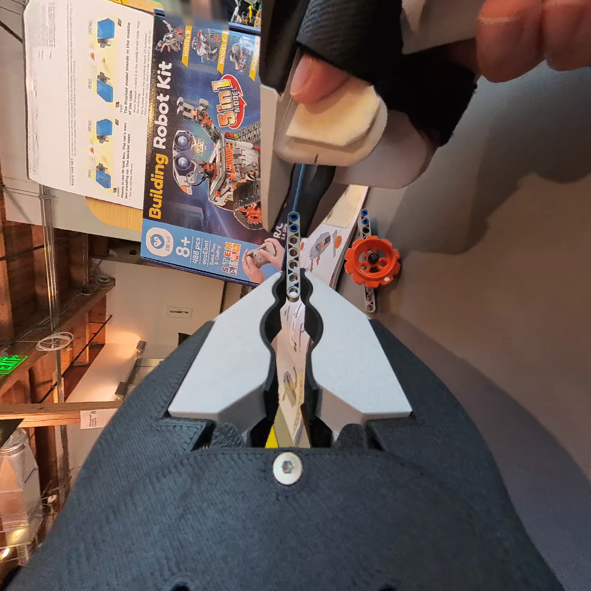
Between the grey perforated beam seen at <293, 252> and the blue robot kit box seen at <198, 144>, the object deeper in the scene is the blue robot kit box.
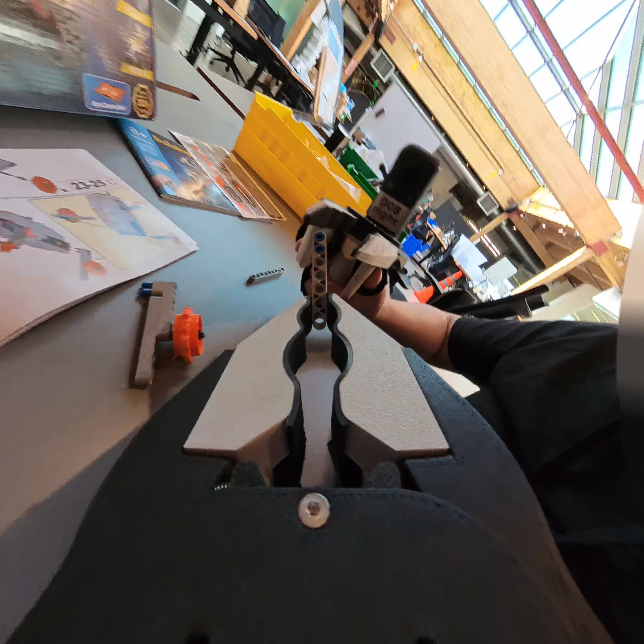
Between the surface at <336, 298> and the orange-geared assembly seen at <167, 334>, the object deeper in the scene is the orange-geared assembly seen at <167, 334>.
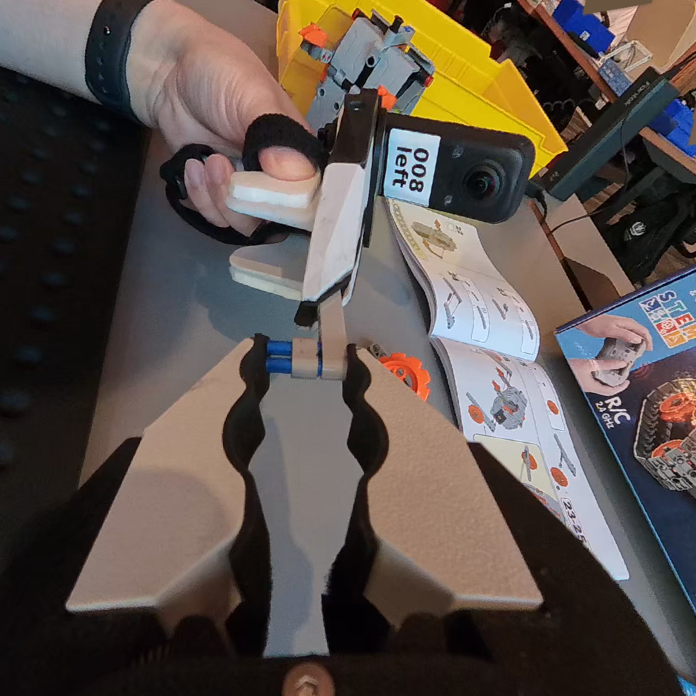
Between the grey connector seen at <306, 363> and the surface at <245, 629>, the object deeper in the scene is the surface at <245, 629>.
